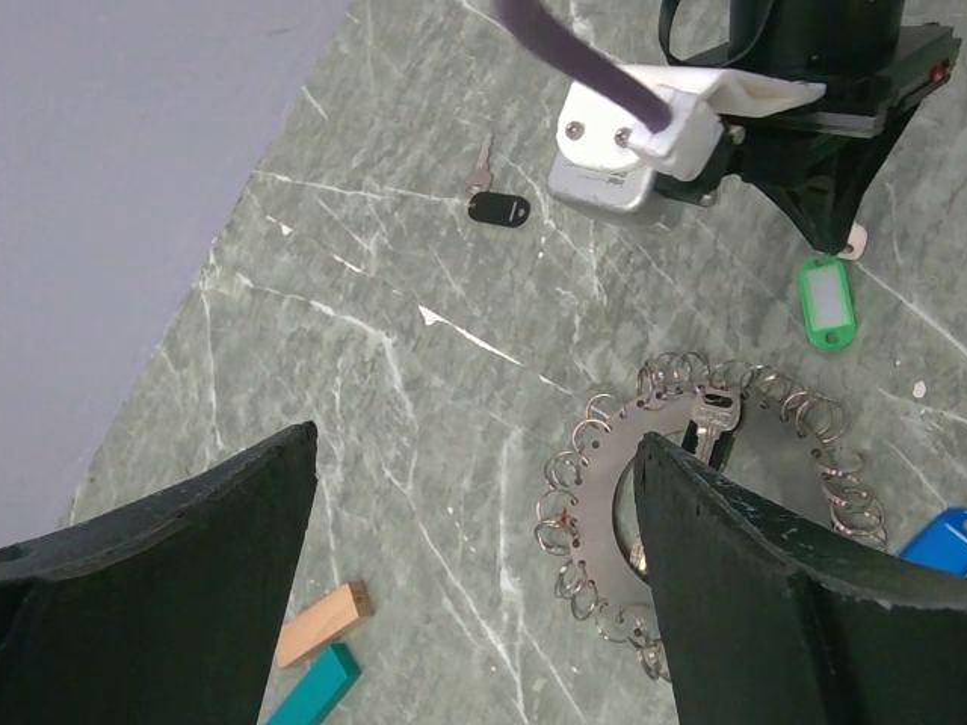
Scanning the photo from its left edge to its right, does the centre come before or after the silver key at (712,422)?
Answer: before
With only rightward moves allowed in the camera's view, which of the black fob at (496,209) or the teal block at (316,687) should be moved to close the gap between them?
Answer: the teal block
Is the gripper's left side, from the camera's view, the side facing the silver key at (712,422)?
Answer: no
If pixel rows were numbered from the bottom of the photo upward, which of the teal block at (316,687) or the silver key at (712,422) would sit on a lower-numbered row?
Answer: the teal block
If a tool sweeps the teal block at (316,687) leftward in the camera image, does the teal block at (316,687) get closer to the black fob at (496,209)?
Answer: no
